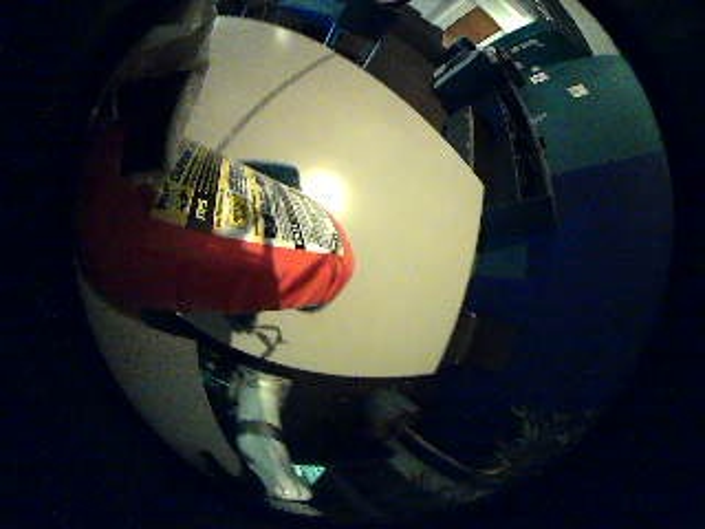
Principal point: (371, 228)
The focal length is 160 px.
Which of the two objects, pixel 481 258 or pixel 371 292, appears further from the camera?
pixel 481 258

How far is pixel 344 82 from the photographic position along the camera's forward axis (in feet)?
1.311

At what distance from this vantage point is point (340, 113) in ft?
1.255

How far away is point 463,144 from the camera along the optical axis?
4.854ft

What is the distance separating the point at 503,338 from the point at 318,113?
1791mm

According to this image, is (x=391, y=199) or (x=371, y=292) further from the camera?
(x=391, y=199)

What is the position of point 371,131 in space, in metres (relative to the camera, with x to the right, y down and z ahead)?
(-0.005, -0.254, 0.424)

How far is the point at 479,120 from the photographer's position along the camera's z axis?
162.7 centimetres

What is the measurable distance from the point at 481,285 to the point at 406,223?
140.9cm

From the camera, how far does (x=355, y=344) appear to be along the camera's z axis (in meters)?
0.332

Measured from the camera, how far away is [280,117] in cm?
30.5

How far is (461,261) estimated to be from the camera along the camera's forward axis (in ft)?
1.791

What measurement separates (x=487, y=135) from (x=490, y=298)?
6.190 feet

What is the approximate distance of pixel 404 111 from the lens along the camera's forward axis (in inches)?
19.77

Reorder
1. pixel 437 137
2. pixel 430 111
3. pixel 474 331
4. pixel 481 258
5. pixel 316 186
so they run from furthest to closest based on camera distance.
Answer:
pixel 430 111
pixel 481 258
pixel 474 331
pixel 437 137
pixel 316 186

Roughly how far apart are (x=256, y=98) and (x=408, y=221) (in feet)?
1.639

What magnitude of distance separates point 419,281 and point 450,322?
24.0 centimetres

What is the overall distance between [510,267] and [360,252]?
1493 millimetres

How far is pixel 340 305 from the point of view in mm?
329

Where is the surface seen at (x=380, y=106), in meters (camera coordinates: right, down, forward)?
(0.022, -0.362, 0.452)

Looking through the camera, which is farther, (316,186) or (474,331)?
(474,331)

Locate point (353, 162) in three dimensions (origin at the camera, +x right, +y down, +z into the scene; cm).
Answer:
(-4.7, -14.7, 38.7)

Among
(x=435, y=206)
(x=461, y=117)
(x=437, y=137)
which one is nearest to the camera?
(x=435, y=206)
